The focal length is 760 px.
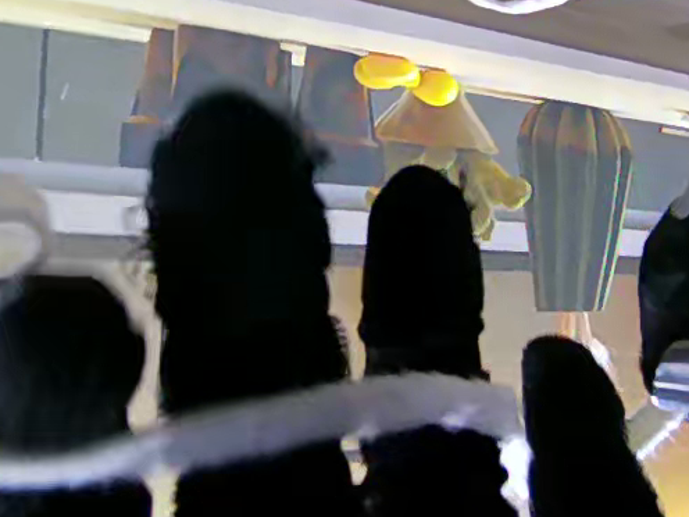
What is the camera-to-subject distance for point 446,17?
1.402 feet

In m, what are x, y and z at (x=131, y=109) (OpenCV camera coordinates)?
(-0.133, -0.094, 0.474)

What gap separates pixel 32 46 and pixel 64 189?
0.087 metres

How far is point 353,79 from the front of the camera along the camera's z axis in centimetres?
52.1

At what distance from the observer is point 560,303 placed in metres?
0.628

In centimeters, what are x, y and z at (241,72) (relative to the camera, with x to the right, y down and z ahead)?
(-6.7, -12.0, 48.7)

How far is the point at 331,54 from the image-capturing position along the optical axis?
50.9 centimetres

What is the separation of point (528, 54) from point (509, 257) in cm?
17.8

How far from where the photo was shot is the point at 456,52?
1.581 ft

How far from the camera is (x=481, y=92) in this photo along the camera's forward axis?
560 millimetres

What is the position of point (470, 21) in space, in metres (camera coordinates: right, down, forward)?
(0.074, -0.139, 0.435)

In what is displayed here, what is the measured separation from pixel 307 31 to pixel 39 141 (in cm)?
17.7

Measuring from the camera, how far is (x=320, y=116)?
0.518 meters

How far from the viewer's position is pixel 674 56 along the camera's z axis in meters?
0.473

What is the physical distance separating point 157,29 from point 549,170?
32.5 centimetres

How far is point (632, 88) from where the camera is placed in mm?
541

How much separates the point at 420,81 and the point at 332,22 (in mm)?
129
